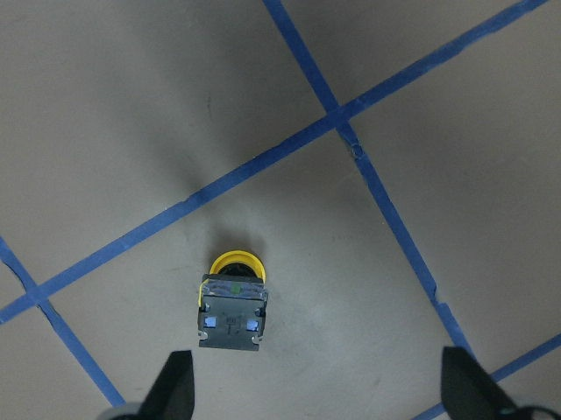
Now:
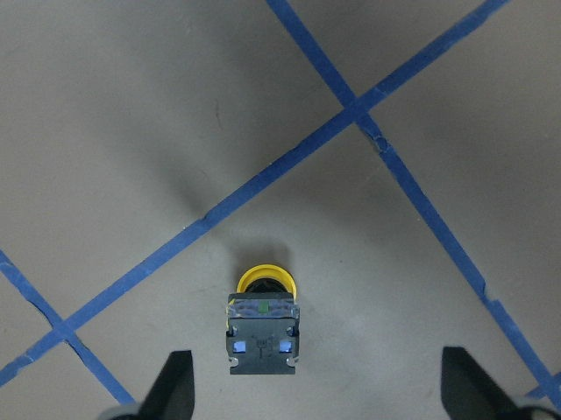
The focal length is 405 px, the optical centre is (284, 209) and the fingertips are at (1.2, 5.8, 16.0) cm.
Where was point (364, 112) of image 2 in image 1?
[344, 120]
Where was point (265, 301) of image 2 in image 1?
[237, 283]
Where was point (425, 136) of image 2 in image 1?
[397, 148]
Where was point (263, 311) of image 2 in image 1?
[235, 291]
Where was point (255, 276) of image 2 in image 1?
[229, 260]
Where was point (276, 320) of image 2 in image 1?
[246, 301]
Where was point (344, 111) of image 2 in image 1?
[326, 117]
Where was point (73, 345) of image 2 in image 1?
[44, 310]
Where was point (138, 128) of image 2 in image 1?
[132, 109]
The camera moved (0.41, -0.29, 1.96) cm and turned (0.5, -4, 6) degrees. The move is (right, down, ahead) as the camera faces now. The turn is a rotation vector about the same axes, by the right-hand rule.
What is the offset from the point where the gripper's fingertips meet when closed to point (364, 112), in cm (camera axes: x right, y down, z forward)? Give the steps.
Match in image 1: (344, 120)
Lens distortion: small
With the camera's turn undone = (344, 120) rotated by (-0.5, 4, -6) degrees = (363, 115)
Shift in y = 115 - 112 = 3 px, too small to triangulate
Estimated depth: about 25.4 cm
Right of the camera = (x - centre x) * depth / focal length = (364 - 284) * 25.4 / 405 = 5.0 cm
Down from the camera = (y - centre y) * depth / focal length = (112 - 209) * 25.4 / 405 = -6.1 cm
From the fingertips = (right, down, depth) - fingertips = (5.0, -6.1, 25.4) - (1.2, 5.8, 16.0) = (3.8, -11.9, 9.4) cm
Between the fingers? no
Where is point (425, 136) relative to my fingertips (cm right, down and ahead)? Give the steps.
Match in image 1: (397, 148)
Lens distortion: small
With the camera's turn undone = (397, 148) rotated by (-0.5, 4, -6) degrees = (421, 137)
Shift in x = 421 - 425 = -4 px, too small to triangulate
Estimated depth: about 25.7 cm
Right of the camera = (x - centre x) * depth / focal length = (425 - 284) * 25.7 / 405 = 8.9 cm
Down from the camera = (y - centre y) * depth / focal length = (136 - 209) * 25.7 / 405 = -4.6 cm
From the fingertips = (right, down, depth) - fingertips = (8.9, -4.6, 25.7) - (1.2, 5.8, 16.0) = (7.7, -10.4, 9.7) cm
Between the fingers? no
